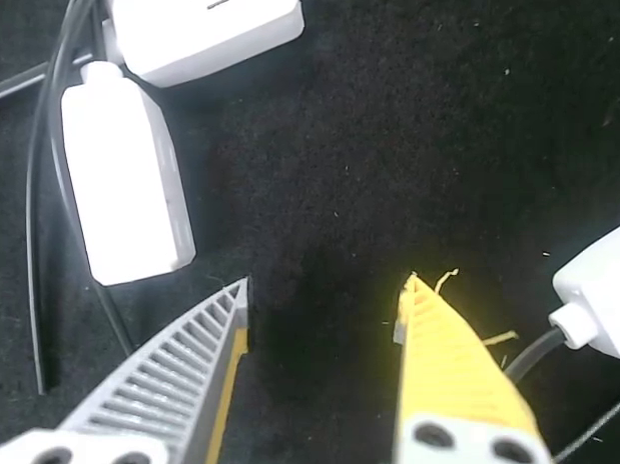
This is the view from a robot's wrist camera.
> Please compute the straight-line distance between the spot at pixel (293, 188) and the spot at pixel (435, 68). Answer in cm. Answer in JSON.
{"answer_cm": 5.7}
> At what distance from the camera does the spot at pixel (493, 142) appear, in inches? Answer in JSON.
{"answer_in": 5.6}
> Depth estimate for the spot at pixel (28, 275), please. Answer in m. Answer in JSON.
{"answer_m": 0.131}
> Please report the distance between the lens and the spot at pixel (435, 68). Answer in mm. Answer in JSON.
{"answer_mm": 141}
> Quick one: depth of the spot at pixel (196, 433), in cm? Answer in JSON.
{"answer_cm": 7.2}
